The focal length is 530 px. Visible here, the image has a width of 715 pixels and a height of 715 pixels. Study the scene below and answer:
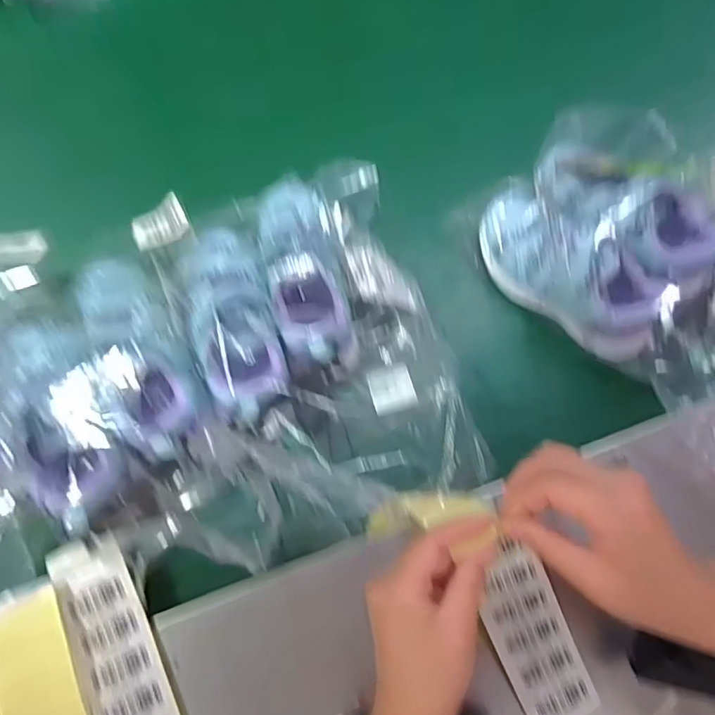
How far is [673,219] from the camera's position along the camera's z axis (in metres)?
0.466

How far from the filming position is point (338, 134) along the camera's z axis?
0.581 m

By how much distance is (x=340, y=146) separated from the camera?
1.915 ft

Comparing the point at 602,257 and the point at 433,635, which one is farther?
the point at 602,257

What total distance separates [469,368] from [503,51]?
12.64 inches

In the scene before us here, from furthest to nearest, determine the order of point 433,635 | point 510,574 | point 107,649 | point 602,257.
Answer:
point 602,257
point 107,649
point 510,574
point 433,635

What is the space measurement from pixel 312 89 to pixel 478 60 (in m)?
0.171

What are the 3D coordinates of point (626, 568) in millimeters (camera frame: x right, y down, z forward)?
(148, 116, 278)

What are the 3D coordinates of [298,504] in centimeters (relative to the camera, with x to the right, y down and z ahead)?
(-4.5, 11.4, 40.6)

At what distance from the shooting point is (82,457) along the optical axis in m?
0.388

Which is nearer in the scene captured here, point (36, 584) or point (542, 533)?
point (542, 533)

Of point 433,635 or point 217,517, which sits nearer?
point 433,635

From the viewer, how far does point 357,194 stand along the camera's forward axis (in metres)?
0.468

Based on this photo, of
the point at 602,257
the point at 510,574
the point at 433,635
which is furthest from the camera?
the point at 602,257

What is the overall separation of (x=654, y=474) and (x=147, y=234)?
477 millimetres

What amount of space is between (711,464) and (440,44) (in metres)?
0.471

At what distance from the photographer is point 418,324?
1.538 ft

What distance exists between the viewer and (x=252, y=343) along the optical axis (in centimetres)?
41.8

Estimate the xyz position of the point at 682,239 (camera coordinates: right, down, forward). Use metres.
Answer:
(0.288, -0.104, 0.461)

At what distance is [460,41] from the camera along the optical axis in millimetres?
546

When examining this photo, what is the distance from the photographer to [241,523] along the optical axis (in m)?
0.381

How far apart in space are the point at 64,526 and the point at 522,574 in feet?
1.030

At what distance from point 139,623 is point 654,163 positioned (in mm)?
551
